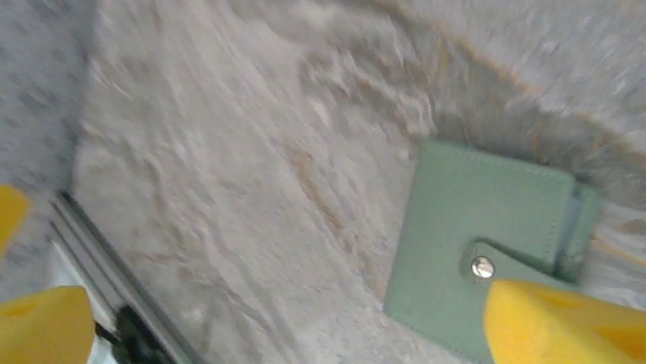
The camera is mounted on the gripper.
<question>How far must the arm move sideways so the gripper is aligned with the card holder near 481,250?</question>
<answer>Right by 0.092 metres.</answer>
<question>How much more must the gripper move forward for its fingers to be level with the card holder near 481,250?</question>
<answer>Approx. 0.095 metres.</answer>
